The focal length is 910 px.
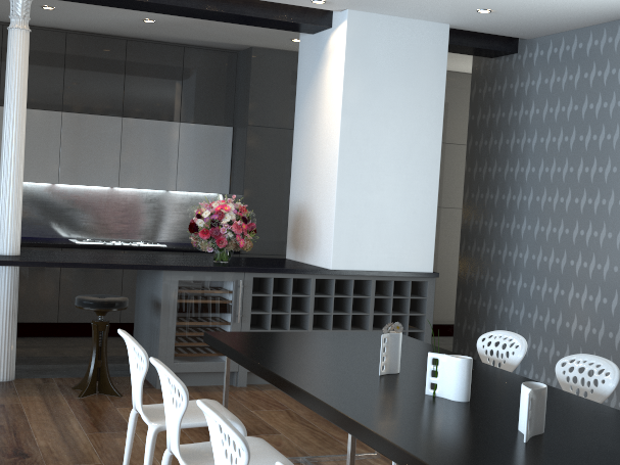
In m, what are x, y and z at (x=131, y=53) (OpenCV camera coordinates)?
(-1.82, -1.81, 9.15)

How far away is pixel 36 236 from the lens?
30.4ft

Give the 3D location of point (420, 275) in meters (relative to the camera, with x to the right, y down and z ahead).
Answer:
(0.91, 0.36, 7.53)

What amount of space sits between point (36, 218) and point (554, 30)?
17.6ft

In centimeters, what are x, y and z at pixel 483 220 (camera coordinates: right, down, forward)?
(162, -12, 849)

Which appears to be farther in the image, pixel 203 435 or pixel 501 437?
pixel 203 435

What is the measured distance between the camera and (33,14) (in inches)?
322

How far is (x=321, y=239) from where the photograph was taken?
742cm

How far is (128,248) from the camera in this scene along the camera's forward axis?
882 cm

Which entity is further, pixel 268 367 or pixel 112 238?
pixel 112 238

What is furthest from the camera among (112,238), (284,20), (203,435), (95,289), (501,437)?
(112,238)

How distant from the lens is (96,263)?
649 cm

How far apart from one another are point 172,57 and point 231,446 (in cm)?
696

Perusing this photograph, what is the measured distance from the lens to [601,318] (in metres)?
6.99

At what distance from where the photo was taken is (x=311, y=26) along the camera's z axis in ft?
24.2

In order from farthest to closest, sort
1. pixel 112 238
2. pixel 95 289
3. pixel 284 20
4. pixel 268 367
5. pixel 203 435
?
pixel 112 238 → pixel 95 289 → pixel 284 20 → pixel 203 435 → pixel 268 367

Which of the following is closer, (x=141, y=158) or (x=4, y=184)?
(x=4, y=184)

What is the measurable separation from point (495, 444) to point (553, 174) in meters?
4.89

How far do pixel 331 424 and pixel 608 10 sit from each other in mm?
3589

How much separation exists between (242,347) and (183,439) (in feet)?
3.91

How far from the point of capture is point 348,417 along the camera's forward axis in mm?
3291

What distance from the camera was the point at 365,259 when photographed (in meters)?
7.33

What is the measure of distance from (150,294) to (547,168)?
346cm
